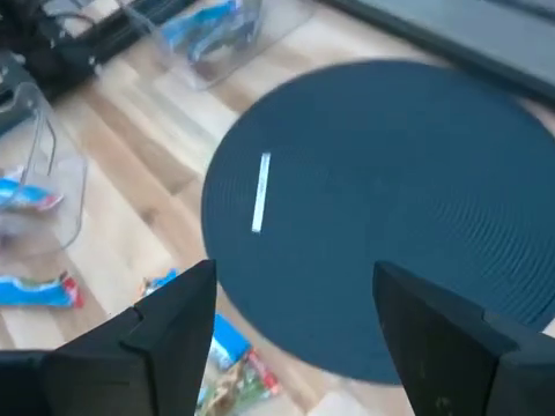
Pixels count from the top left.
<question>Which is farther from the spot the photo was taken from, the spot at pixel (243, 331) or the spot at pixel (109, 26)?</question>
<answer>spot at pixel (109, 26)</answer>
<question>Say whether the spot at pixel (428, 269) sits closer to the lens than the spot at pixel (153, 96) does. (yes/no)</question>
<answer>Yes</answer>
<question>Need the closer of the spot at pixel (396, 387) and the spot at pixel (372, 188) to the camera.</question>
<answer>spot at pixel (396, 387)</answer>
<question>For this image, determine the depth of the spot at pixel (312, 376). (in centimetres) Number only.</question>
<answer>32.5</answer>
<question>how far is it the spot at pixel (428, 269) to the spot at pixel (396, 387)
(in centimetres) Number only.</question>
<answer>10.9</answer>
<question>Roughly how far is the spot at pixel (109, 26) from the spot at pixel (372, 188) in the actual scene? (in centimetres) Number only.</question>
<answer>50.5</answer>
